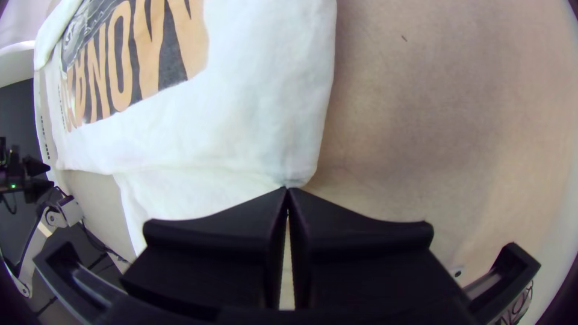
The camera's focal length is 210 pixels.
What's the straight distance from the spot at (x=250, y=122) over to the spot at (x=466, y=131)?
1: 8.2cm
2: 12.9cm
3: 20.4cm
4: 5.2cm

2

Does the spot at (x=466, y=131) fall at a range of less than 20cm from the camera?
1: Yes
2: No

1

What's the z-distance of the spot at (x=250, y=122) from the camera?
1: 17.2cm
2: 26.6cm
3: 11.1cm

3

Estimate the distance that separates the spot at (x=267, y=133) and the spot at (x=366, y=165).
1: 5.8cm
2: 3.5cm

1

